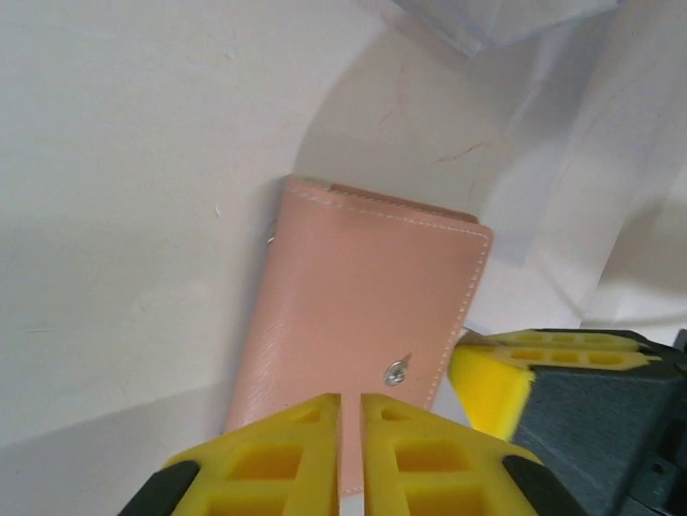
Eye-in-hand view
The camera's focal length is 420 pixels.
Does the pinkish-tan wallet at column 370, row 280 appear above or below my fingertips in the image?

The pinkish-tan wallet at column 370, row 280 appears above the fingertips in the image.

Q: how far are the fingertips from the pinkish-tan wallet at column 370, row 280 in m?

Distance is 0.040 m.

